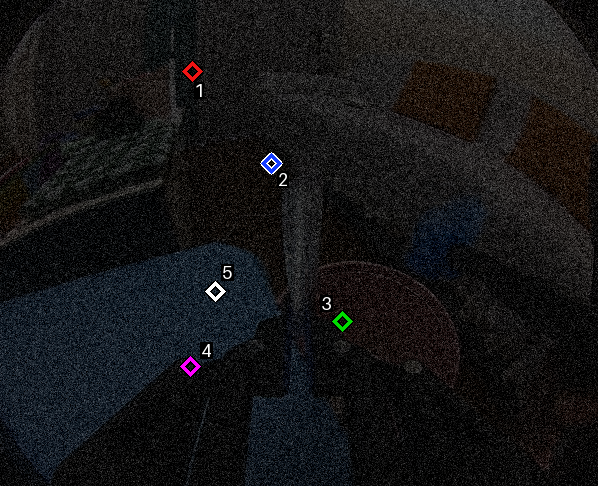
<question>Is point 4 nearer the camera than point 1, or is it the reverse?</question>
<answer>point 4</answer>
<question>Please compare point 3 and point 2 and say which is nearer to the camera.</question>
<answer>point 3</answer>
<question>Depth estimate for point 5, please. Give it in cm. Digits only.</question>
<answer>23.7</answer>
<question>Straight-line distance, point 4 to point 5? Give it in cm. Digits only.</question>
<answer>18.1</answer>
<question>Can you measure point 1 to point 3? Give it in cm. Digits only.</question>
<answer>203.6</answer>
